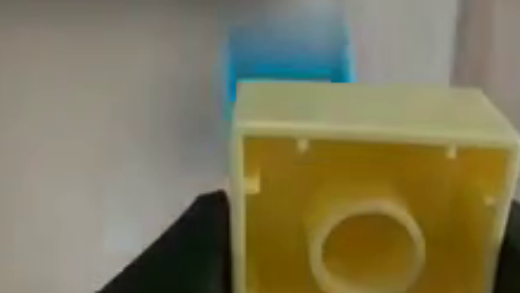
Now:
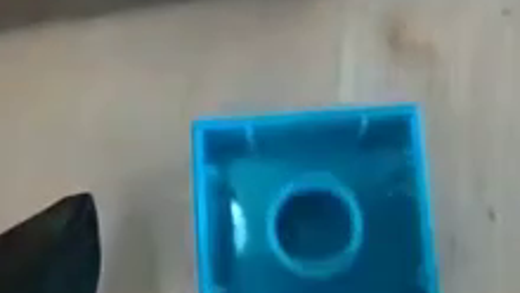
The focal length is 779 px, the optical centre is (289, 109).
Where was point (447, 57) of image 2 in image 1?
[372, 46]
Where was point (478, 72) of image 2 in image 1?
[390, 55]
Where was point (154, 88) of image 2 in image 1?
[190, 55]
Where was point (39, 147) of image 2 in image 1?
[115, 88]
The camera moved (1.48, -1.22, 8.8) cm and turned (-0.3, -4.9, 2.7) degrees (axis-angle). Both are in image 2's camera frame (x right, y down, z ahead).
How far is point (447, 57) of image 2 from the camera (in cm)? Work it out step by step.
Same point in image 1: (372, 46)
Lens distortion: small
Corrected for the turn = (372, 46) rotated by (0.3, 4.9, -2.7) degrees = (437, 36)
Disparity in y = 36 - 57 = -21 px
Pixels from centre = 36 - 109 = -73 px
Depth = (focal length · move down - pixels from centre · move ahead) / disparity = (779 · (-1.22) - (-73) · 8.8) / (-21) = (-950.38 - (-642.4)) / (-21) = -307.98 / (-21) = 14.7 cm
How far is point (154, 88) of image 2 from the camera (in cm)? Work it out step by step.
Same point in image 1: (190, 55)
Lens distortion: small
Corrected for the turn = (190, 55) rotated by (0.3, 4.9, -2.7) degrees = (255, 54)
Disparity in x = 255 - 154 = 101 px
Pixels from centre = 255 - 289 = -34 px
Depth = (focal length · move right - pixels from centre · move ahead) / disparity = (779 · 1.48 - (-34) · 8.8) / 101 = (1152.92 - (-299.2)) / 101 = 1452.12 / 101 = 14.4 cm
